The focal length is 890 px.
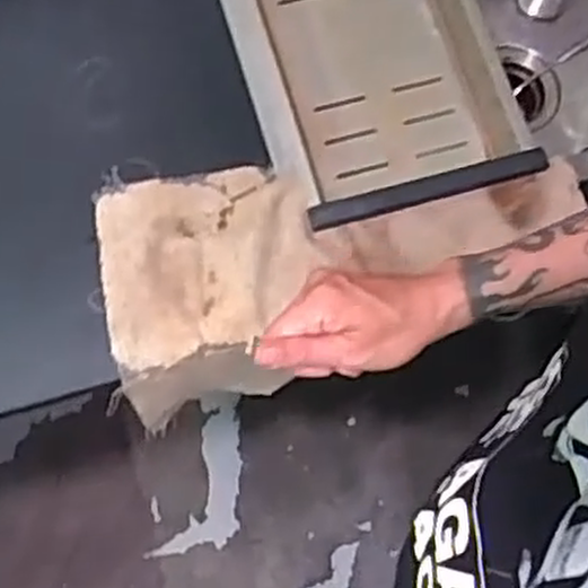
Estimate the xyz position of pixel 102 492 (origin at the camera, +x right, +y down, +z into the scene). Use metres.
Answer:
(-0.329, 0.343, 1.553)

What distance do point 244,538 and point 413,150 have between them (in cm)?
94.5

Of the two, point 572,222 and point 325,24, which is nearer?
point 572,222

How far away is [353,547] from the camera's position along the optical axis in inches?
60.30

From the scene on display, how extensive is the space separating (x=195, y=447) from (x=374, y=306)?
1.054 metres

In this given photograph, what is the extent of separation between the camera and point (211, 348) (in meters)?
0.695

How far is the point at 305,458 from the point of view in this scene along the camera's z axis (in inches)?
61.75

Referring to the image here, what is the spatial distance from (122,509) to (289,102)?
0.973m

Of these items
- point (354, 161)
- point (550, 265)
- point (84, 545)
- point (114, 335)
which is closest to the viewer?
point (550, 265)

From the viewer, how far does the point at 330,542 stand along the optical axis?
1.539m

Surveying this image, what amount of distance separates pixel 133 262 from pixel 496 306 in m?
0.299

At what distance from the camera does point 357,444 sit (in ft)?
5.160

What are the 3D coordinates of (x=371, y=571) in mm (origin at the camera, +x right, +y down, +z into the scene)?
(134, 480, 1519)

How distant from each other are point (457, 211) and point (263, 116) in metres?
0.188

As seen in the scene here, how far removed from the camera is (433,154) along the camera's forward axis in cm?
79.9

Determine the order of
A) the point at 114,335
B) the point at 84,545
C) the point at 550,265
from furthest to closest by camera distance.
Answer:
1. the point at 84,545
2. the point at 114,335
3. the point at 550,265

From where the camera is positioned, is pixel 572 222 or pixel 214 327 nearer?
pixel 572 222

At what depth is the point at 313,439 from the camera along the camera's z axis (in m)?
1.574

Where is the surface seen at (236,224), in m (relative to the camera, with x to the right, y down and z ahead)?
(-0.046, -0.056, 0.727)

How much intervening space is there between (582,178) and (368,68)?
0.222 metres

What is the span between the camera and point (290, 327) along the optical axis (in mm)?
578

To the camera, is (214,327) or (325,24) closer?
(214,327)

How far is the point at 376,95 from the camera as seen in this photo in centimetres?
81.3
